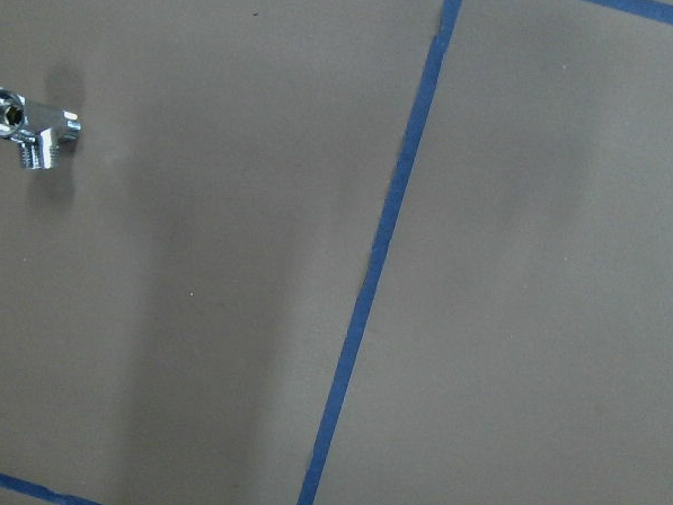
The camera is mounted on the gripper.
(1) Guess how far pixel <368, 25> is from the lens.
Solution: The depth is 0.309 metres.
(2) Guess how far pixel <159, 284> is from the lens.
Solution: The depth is 0.336 metres.
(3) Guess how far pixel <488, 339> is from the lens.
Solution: The depth is 0.328 metres.
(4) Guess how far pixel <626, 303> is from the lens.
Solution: The depth is 0.320 metres.
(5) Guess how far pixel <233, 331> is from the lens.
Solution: The depth is 0.337 metres.
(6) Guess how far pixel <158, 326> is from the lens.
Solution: The depth is 0.340 metres.
